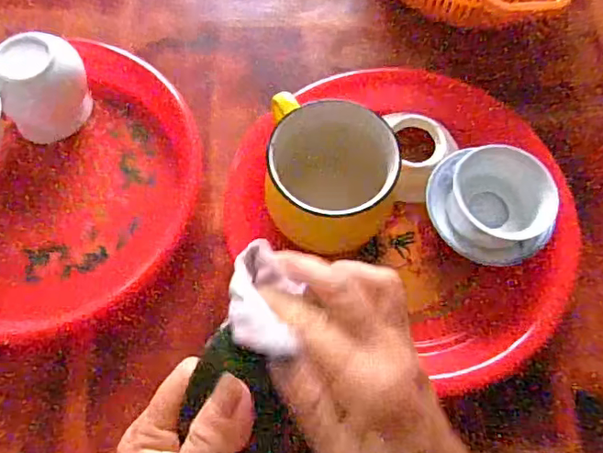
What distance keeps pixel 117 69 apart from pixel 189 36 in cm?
7.7

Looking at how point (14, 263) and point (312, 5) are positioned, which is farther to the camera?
point (312, 5)

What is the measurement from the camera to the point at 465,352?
0.404 metres

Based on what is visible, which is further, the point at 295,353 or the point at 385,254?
the point at 385,254

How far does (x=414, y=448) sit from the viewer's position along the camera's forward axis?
232 millimetres

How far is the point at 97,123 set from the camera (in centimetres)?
46.7

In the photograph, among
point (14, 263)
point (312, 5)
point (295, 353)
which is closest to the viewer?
point (295, 353)

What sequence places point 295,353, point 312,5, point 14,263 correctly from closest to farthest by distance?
point 295,353, point 14,263, point 312,5

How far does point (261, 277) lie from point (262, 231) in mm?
158

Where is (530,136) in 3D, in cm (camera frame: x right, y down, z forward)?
(18.8, -7.5, 47.3)

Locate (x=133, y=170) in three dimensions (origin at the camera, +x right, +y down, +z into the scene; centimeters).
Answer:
(-13.9, -4.6, 45.3)

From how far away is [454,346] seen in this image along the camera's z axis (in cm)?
40.8

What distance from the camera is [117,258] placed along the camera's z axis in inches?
16.58

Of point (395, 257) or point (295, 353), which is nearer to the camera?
point (295, 353)

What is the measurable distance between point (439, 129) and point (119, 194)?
0.260 metres

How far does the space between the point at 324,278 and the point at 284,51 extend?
307 mm

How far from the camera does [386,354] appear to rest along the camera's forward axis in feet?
0.806

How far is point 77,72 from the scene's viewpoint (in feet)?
1.432

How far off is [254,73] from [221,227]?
155 mm

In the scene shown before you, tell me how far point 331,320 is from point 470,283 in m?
0.206

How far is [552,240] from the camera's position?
1.384 ft

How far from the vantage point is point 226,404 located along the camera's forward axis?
24.3cm

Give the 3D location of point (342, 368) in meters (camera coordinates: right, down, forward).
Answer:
(0.017, 0.058, 0.238)
